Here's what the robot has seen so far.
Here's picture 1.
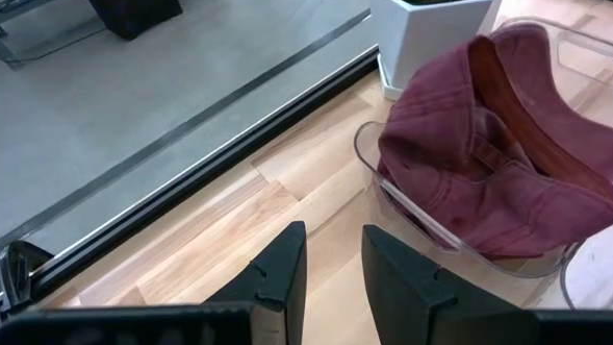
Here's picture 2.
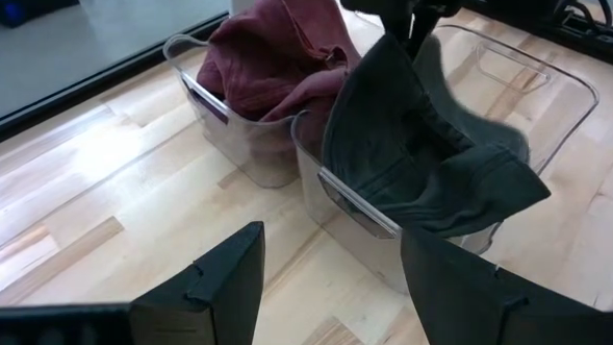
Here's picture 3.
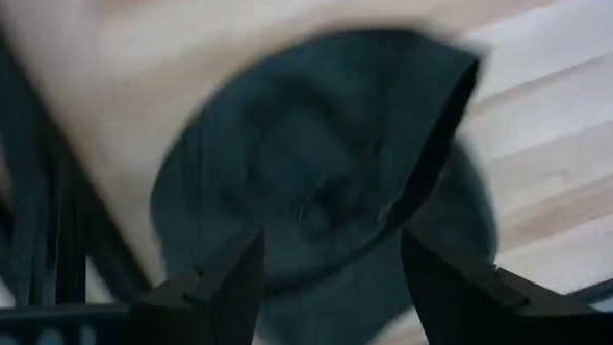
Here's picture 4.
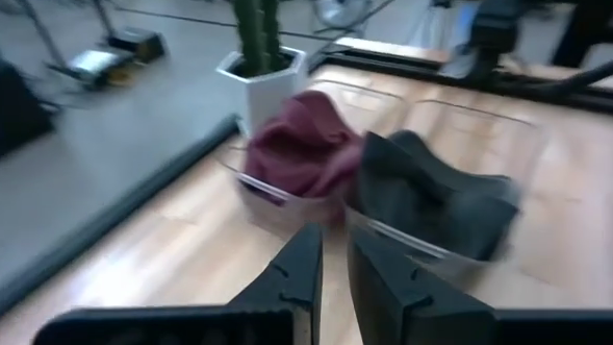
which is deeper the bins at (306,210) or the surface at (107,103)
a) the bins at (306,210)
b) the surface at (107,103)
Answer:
b
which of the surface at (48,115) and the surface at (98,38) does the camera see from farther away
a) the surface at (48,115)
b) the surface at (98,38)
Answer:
b
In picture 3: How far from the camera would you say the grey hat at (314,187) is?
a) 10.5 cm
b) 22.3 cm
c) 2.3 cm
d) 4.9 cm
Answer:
b
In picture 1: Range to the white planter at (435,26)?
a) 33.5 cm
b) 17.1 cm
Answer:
a
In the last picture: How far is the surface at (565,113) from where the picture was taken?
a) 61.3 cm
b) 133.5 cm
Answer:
a
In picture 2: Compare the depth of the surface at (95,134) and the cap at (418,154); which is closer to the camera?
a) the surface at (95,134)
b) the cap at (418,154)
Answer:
b
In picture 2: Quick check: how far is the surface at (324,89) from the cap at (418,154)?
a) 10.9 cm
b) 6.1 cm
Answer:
a
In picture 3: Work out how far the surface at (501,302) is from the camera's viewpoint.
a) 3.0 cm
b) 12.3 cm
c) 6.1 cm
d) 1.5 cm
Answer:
c
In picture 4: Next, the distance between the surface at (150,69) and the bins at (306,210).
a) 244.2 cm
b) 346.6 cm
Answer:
b
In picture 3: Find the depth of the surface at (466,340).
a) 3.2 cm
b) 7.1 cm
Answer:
b
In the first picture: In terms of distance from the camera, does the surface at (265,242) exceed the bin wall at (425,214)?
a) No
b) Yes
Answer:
b
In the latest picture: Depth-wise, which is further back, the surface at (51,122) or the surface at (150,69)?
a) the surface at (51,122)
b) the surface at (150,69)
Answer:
b
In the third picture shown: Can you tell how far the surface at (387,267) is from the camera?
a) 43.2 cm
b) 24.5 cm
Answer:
b
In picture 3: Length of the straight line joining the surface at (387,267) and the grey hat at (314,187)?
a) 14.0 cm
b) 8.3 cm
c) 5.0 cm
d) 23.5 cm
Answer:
b
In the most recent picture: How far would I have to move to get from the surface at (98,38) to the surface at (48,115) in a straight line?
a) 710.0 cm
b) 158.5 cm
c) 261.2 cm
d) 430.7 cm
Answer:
b
